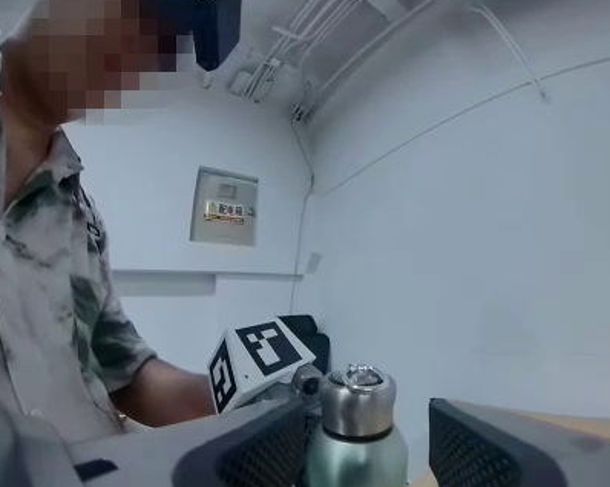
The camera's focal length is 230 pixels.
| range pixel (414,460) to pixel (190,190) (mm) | 2552 |
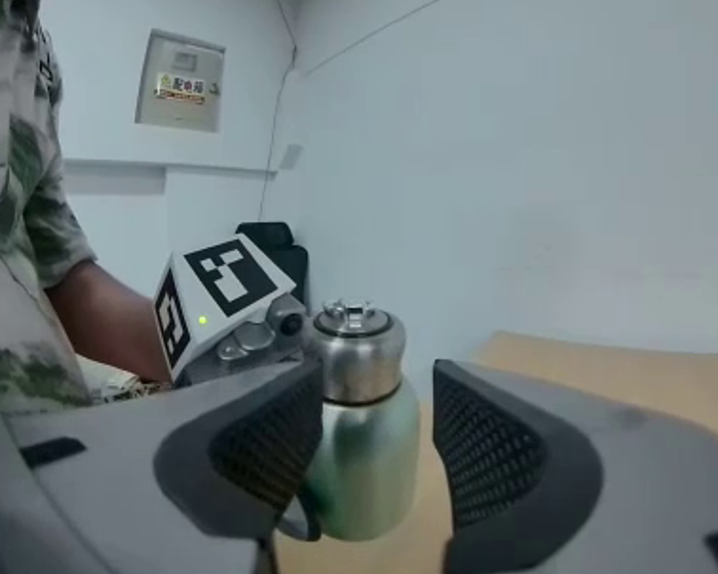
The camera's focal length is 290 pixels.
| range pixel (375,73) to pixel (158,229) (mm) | 1657 |
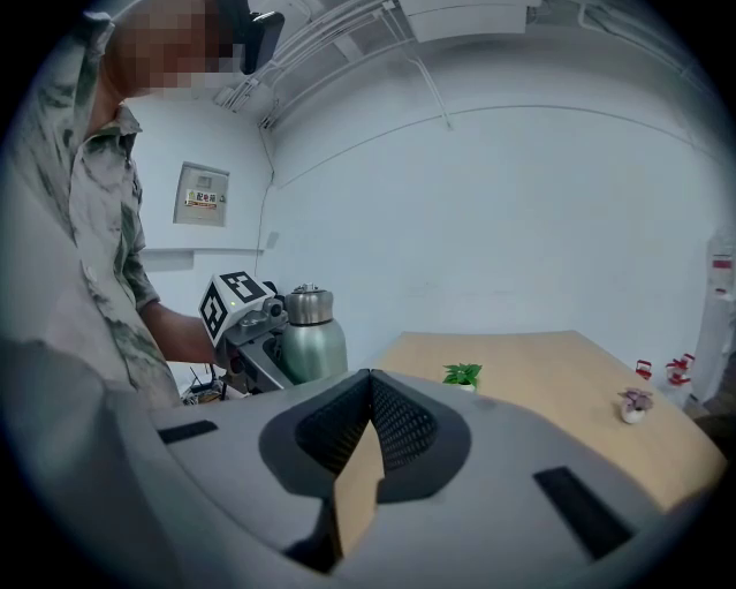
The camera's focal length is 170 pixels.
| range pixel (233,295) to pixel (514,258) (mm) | 1243 |
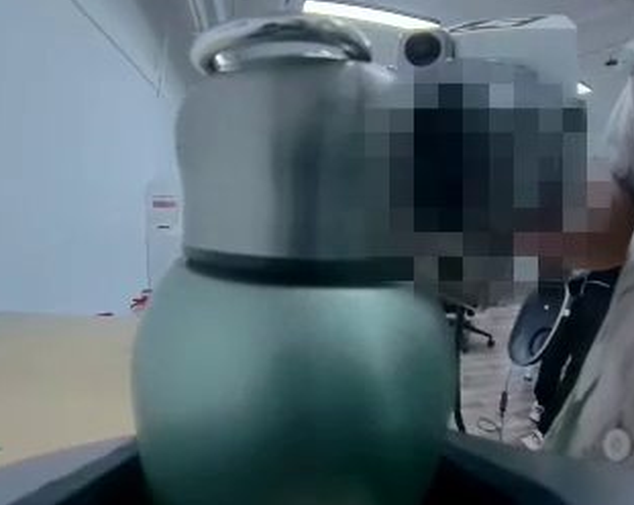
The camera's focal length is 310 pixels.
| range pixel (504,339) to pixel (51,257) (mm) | 4165 |
